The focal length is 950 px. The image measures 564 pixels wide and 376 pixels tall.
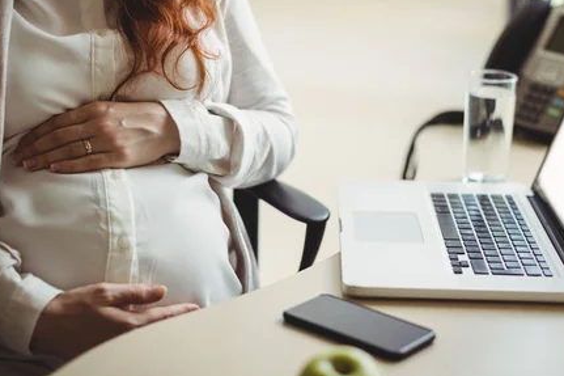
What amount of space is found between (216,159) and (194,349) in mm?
542

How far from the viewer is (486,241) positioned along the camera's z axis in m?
1.31

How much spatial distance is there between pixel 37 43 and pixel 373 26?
3.99 meters

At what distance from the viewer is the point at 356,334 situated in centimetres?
107

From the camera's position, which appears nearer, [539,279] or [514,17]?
[539,279]

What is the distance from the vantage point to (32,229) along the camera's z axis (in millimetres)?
1389

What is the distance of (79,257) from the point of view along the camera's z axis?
1395mm

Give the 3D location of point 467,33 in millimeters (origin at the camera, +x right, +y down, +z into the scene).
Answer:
(1012, -841, 5100)

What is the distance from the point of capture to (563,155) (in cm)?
143

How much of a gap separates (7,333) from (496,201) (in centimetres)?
75

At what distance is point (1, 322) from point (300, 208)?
546 millimetres

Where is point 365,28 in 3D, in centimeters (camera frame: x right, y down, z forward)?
(47, -89, 523)

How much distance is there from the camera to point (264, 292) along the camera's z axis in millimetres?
1196

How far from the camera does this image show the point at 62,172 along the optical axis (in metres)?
1.42

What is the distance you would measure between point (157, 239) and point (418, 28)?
13.4ft

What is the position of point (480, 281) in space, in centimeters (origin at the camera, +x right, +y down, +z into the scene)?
(25, 12, 119)

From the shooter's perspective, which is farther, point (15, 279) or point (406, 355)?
point (15, 279)

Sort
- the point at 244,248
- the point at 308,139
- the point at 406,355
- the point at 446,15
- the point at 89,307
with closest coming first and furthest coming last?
the point at 406,355, the point at 89,307, the point at 244,248, the point at 308,139, the point at 446,15

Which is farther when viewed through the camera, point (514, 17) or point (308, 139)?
point (308, 139)

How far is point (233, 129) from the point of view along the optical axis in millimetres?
1567

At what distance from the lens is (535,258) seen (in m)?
1.25

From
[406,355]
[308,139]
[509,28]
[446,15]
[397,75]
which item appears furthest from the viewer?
[446,15]

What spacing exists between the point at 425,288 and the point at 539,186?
1.39ft
